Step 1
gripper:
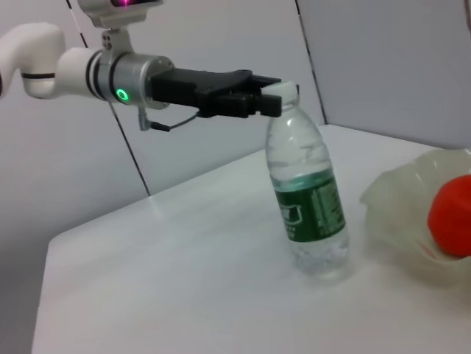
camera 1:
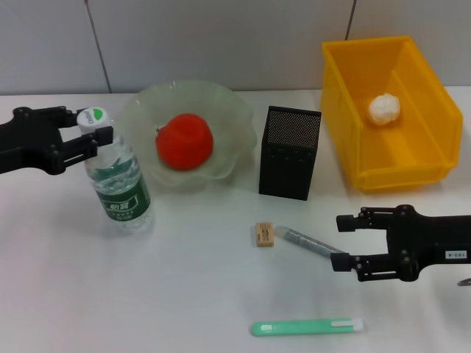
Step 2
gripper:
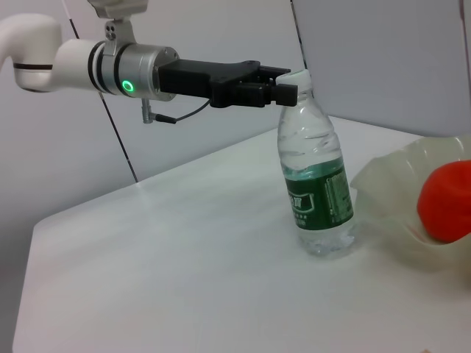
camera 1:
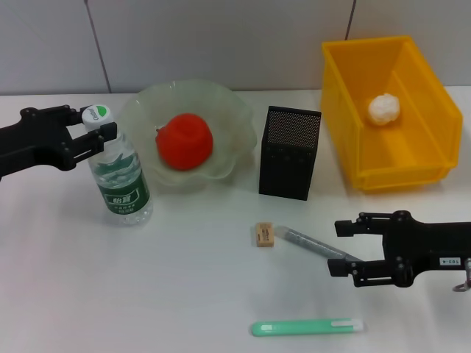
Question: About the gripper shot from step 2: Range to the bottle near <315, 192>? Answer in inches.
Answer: 16.4

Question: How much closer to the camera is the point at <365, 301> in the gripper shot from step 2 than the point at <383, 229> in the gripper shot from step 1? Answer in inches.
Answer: 2.7

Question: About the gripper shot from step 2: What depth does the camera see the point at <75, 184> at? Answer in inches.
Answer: 32.8

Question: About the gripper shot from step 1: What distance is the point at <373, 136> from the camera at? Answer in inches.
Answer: 31.6

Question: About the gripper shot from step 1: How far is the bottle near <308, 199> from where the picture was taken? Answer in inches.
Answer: 16.5

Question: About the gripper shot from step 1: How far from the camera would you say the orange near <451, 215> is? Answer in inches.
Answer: 15.9

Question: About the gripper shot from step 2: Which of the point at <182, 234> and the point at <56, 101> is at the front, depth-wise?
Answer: point at <182, 234>

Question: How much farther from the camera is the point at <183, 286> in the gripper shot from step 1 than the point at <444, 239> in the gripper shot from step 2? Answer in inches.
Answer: 4.2

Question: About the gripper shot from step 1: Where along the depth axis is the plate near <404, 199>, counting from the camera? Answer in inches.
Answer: 19.1

